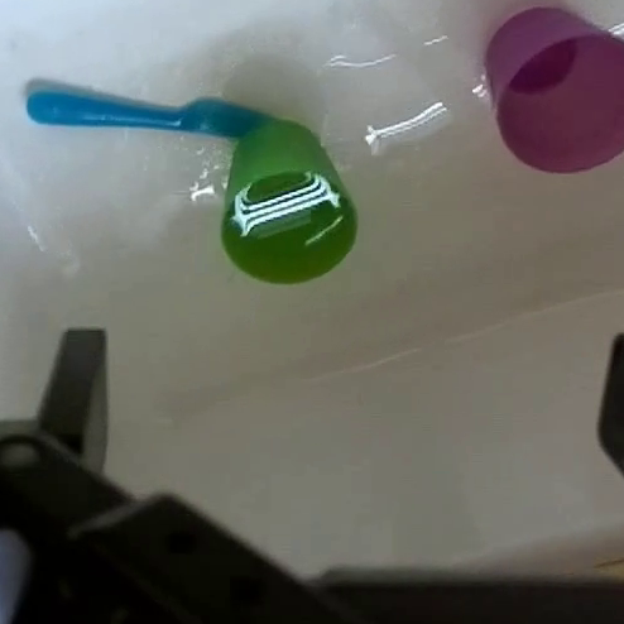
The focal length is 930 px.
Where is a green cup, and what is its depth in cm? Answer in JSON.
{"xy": [289, 209], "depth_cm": 53.3}
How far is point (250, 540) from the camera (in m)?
0.622
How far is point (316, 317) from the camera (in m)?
0.643
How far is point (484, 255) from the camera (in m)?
0.612
